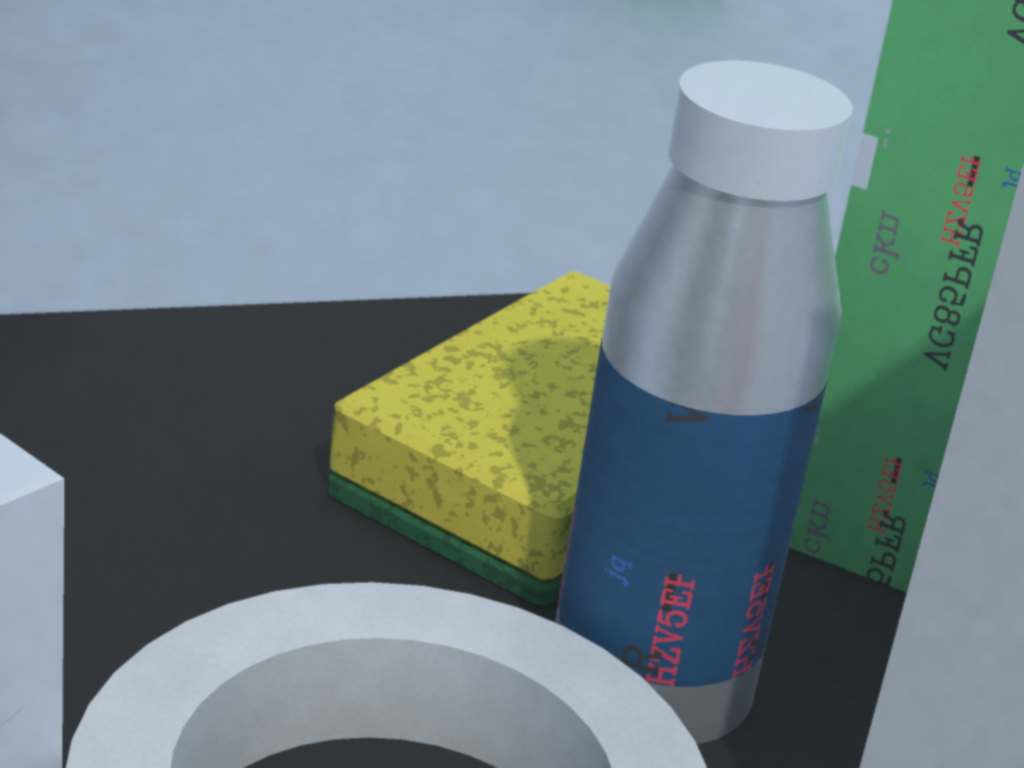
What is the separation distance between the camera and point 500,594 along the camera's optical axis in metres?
0.429

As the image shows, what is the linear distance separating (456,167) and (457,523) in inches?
71.63

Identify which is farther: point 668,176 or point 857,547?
point 857,547

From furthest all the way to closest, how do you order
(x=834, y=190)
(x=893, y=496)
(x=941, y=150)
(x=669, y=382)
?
(x=834, y=190), (x=893, y=496), (x=941, y=150), (x=669, y=382)

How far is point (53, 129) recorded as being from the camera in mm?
2189

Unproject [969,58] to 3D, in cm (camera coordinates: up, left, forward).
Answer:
(6.3, -8.9, 39.0)

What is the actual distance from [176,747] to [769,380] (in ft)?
0.394

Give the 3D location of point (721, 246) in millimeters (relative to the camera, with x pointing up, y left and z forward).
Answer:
(24, -36, 344)

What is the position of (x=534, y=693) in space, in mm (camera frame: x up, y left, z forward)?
(-57, -4, 369)

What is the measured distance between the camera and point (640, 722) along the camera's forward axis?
361mm

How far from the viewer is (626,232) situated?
213.9 centimetres

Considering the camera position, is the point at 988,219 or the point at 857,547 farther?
the point at 857,547

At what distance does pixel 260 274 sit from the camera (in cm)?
196.1

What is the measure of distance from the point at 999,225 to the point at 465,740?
147 millimetres

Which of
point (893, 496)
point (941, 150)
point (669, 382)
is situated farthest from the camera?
point (893, 496)

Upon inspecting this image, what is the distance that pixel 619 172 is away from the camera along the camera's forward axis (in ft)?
7.449

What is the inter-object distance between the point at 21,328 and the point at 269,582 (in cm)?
11.9

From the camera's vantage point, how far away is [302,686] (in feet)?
1.224

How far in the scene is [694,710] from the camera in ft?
1.277

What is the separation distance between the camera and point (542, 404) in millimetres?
449

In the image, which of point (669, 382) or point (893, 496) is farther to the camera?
point (893, 496)

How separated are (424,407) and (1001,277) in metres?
0.181

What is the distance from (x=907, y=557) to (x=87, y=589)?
0.580 feet
